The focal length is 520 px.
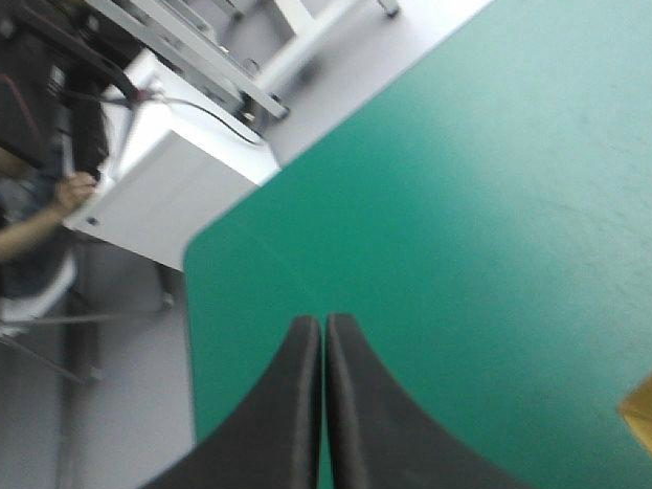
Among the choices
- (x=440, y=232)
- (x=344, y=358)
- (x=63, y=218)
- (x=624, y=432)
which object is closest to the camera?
(x=344, y=358)

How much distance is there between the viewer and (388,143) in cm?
52.3

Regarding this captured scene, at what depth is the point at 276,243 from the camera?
0.554 m

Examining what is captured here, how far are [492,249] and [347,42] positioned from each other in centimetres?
151.1

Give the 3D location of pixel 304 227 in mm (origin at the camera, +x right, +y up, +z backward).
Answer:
(-23, 18, -542)

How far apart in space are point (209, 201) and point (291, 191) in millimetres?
819

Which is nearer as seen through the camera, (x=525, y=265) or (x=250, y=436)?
(x=250, y=436)

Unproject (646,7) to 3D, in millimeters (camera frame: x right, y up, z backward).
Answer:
(262, 194, -422)

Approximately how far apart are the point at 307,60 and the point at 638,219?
1640 mm

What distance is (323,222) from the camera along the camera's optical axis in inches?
20.86

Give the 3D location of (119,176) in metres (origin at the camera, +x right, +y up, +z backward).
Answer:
(-0.481, 0.159, -1.201)

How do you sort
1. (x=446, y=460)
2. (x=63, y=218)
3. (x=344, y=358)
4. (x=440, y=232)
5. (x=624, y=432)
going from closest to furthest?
(x=446, y=460) → (x=344, y=358) → (x=624, y=432) → (x=440, y=232) → (x=63, y=218)

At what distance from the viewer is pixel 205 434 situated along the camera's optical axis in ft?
1.659

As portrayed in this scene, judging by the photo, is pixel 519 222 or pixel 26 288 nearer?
pixel 519 222

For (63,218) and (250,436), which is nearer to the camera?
(250,436)

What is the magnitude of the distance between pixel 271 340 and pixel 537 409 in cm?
24.2

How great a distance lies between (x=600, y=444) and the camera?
1.092 ft

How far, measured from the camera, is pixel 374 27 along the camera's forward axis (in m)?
1.705

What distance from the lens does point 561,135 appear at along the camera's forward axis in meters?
0.424

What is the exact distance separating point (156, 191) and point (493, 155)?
3.208ft

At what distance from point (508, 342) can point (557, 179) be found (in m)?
0.135

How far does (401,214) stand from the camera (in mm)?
480

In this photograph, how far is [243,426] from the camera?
2.95 inches
